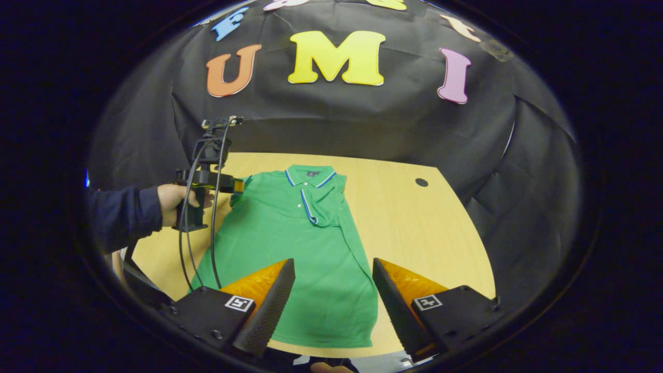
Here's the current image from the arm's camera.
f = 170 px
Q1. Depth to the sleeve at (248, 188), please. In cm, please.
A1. 50.7 centimeters

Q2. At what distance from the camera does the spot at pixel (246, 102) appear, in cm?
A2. 53.1 centimeters

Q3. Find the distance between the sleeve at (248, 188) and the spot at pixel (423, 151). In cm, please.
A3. 70.9 centimeters

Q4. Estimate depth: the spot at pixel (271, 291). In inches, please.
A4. 3.3 inches

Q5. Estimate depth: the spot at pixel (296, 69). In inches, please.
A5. 17.4 inches

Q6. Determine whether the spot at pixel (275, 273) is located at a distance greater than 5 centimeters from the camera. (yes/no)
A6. yes

